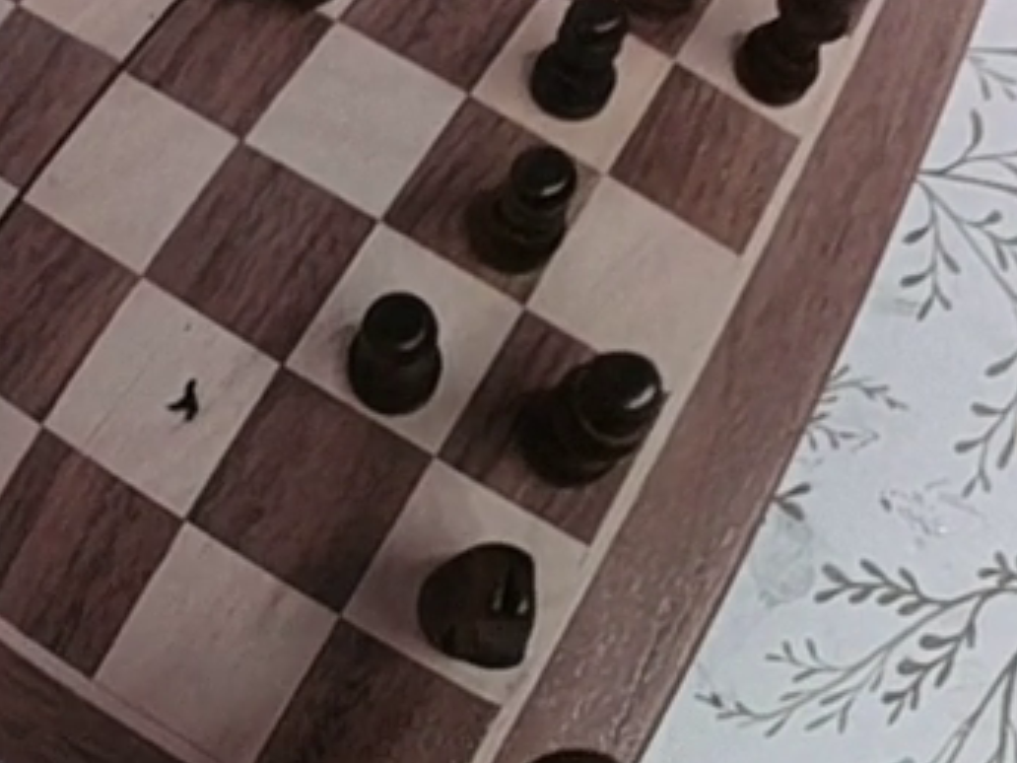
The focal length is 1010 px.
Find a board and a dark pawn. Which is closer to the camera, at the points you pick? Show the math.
Board: pixel (28, 184), depth ≈ 16.2 cm
Dark pawn: pixel (480, 592), depth ≈ 12.7 cm
Comparison: 12.7 < 16.2
Closer to the camera: dark pawn
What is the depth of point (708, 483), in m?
0.174
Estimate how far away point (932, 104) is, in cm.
20.7
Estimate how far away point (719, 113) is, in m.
0.194
